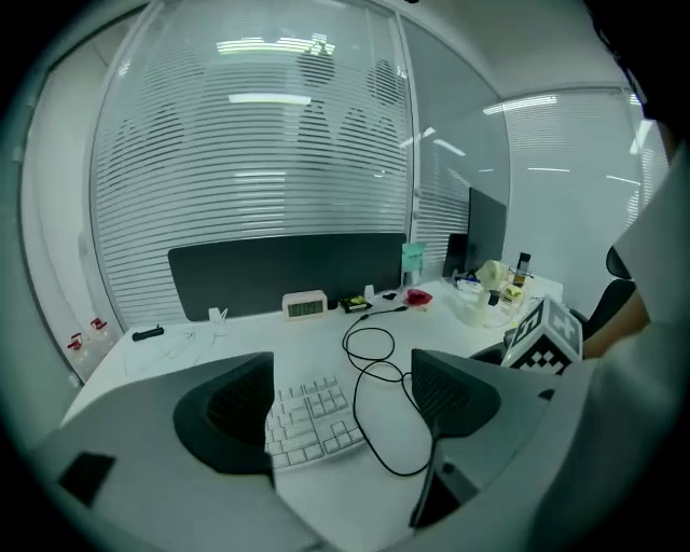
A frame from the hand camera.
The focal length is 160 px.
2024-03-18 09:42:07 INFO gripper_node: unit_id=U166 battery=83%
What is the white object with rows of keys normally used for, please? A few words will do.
Typing on a computer
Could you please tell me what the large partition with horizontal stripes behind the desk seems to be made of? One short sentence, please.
It seems to be made of glass.
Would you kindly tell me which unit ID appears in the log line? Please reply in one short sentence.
The unit ID in the log line is U166.
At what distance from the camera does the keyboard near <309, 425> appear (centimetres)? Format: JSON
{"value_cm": 19.6}
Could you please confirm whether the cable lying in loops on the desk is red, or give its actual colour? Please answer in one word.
Black
